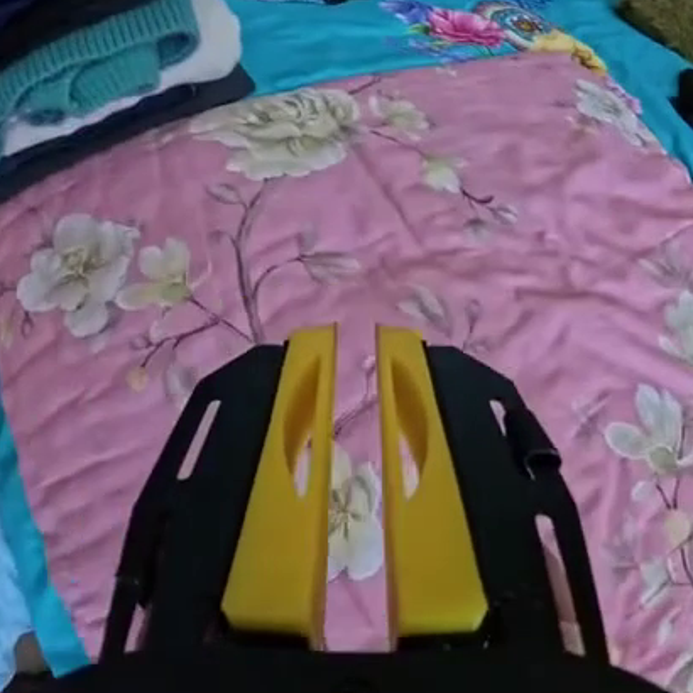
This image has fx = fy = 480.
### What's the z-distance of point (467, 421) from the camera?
approximately 8.9 cm

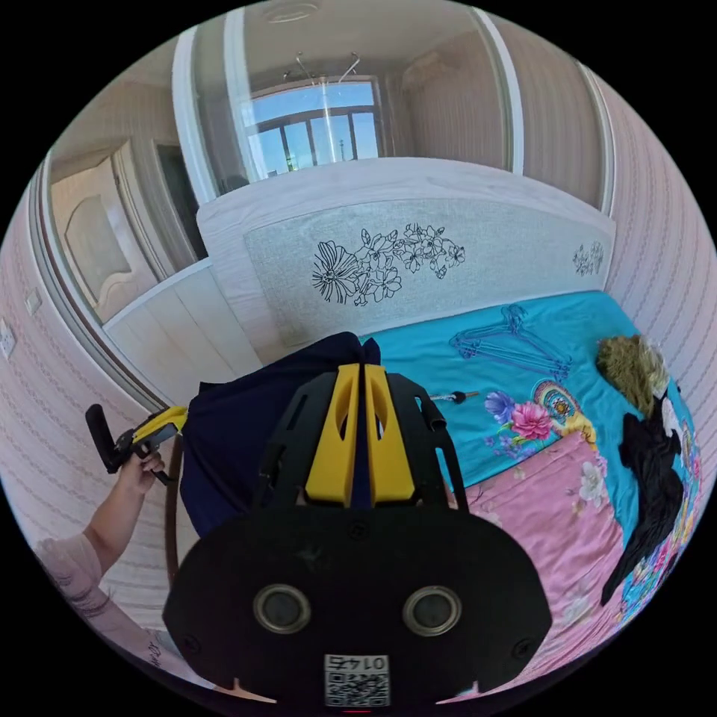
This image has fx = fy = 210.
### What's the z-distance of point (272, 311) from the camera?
approximately 51.3 cm

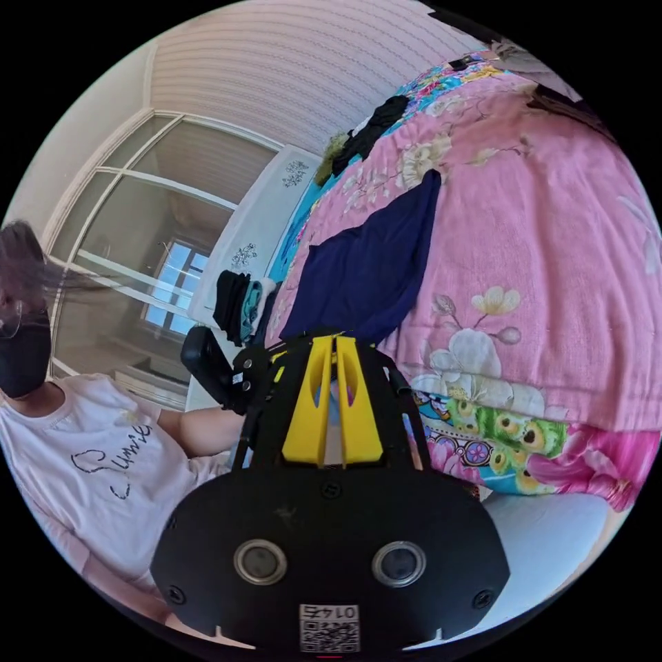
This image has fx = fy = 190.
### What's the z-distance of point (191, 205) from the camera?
approximately 112.7 cm

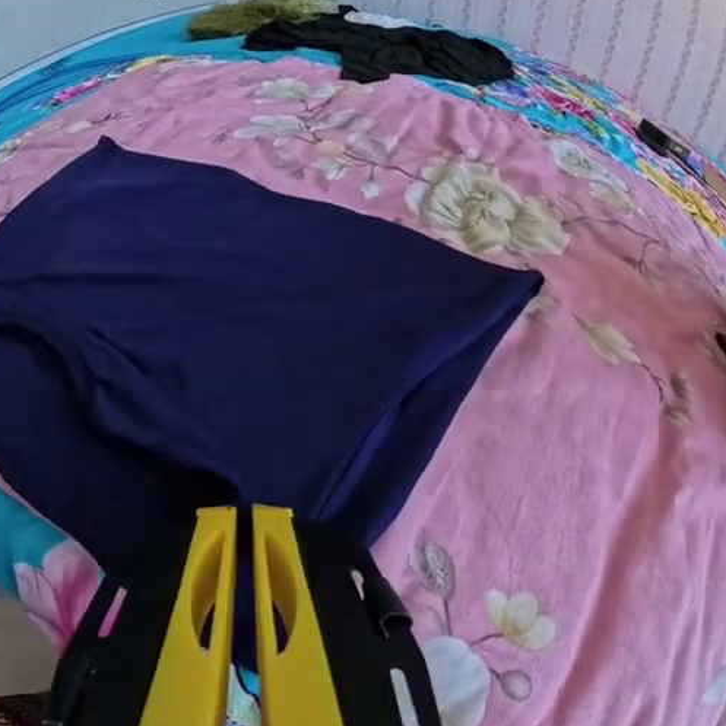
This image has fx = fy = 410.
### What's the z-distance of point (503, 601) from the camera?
approximately 17.0 cm

